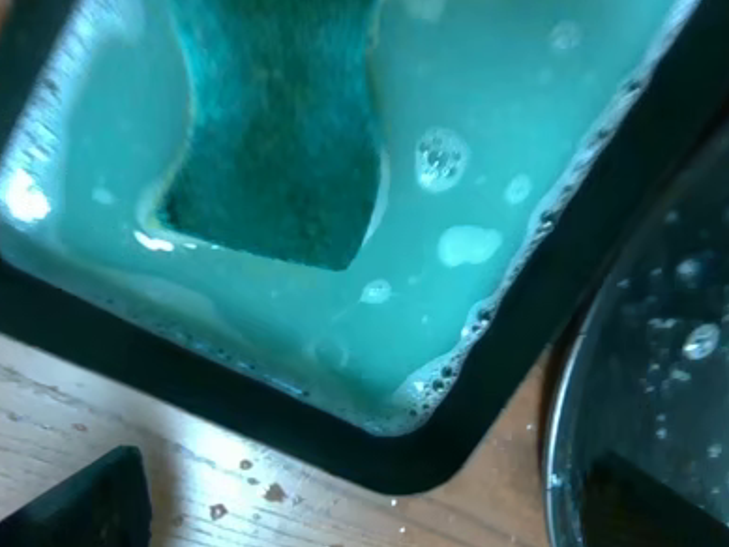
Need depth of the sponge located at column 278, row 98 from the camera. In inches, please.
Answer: 7.1 inches
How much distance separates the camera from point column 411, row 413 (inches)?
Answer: 9.6 inches
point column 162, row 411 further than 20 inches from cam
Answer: no
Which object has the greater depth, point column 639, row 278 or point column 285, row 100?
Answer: point column 639, row 278
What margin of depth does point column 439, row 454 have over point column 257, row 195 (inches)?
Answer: 1.7 inches
